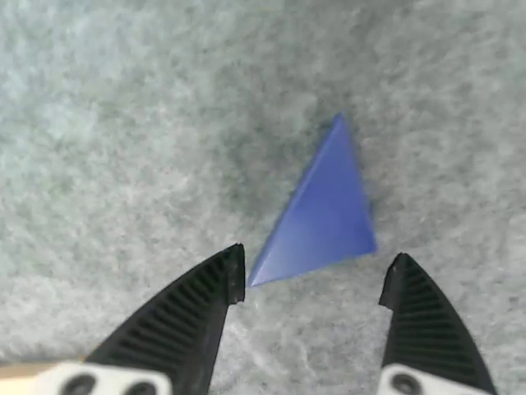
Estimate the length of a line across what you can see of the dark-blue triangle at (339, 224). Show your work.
Actual size ≈ 3.3 cm
Endpoints: (291, 197), (375, 244)
Size in pixels = √((375 − 291)² + (244 − 197)²) = 96 px
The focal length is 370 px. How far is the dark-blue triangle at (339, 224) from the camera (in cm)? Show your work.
Distance = focal length × actual size ÷ size in pixels = 370 × 3.3 ÷ 96 = 12.7 cm
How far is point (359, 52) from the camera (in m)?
0.12
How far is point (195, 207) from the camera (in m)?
0.13
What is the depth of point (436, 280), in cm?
13.9
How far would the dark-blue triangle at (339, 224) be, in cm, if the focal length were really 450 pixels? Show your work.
Distance = focal length × actual size ÷ size in pixels = 450 × 3.3 ÷ 96 = 15.5 cm
